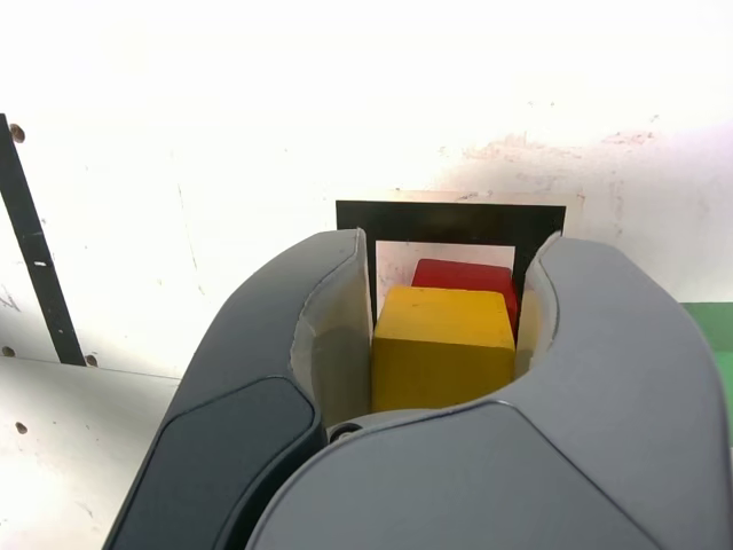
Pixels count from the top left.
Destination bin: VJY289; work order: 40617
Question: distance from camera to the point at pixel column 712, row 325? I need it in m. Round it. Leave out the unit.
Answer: 0.17

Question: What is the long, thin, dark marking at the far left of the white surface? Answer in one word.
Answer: Strip

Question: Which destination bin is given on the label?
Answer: The destination bin is VJY289.

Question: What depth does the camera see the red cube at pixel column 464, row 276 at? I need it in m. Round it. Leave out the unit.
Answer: 0.19

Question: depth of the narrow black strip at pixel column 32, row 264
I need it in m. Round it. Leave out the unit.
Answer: 0.26

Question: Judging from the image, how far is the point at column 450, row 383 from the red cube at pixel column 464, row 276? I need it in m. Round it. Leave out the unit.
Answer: 0.07

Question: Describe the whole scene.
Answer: A grey gripper reaches over a scuffed white surface, with a yellow block between its jaws and a red block just behind it. A black outline surrounds the area near the blocks, and another black strip runs along the left. Part of something green shows at the right edge.

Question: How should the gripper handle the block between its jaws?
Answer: Close the jaws evenly on its two opposite flat sides and lift it straight up so it doesn't knock anything nearby.

